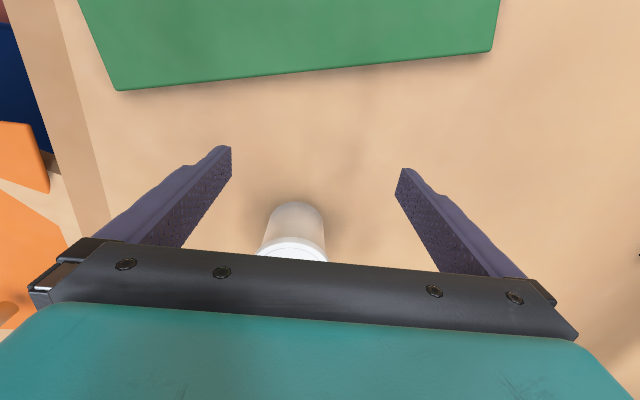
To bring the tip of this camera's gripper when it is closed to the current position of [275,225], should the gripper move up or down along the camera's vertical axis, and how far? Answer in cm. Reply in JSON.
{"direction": "down", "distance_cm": 4.7}

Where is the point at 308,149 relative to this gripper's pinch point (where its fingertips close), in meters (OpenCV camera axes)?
(-0.009, -0.030, 0.069)

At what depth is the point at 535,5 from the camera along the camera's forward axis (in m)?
0.22

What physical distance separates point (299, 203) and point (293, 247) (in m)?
0.08

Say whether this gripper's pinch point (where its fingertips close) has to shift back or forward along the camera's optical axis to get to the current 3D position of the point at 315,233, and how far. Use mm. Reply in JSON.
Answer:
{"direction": "forward", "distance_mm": 56}

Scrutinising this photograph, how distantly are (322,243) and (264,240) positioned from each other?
0.185 ft

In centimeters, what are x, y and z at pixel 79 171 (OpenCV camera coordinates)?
(-25.4, -3.0, 28.3)

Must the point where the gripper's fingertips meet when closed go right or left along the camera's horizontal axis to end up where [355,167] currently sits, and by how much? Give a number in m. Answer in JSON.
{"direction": "right", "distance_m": 0.040}

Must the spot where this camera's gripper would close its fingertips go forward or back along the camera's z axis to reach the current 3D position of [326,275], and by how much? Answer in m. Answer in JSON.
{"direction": "back", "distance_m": 0.132}

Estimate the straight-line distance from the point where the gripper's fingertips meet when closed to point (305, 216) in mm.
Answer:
82

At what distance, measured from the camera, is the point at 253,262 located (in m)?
0.08

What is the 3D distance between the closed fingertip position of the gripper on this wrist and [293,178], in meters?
0.09

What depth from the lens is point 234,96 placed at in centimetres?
25.1

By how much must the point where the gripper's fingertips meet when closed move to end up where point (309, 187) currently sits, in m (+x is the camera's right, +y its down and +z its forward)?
(-0.009, 0.008, 0.089)

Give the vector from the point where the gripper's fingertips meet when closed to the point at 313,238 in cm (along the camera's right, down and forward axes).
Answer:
(-0.4, 5.8, 4.5)

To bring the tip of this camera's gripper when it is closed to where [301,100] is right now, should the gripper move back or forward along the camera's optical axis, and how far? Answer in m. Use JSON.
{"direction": "forward", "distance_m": 0.047}

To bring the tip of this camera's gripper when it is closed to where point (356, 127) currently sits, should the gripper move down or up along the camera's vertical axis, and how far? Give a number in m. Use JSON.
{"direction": "up", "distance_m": 0.050}

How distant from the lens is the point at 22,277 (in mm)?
399

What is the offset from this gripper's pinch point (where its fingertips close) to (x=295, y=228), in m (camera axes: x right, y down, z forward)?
(-0.021, 0.049, 0.047)
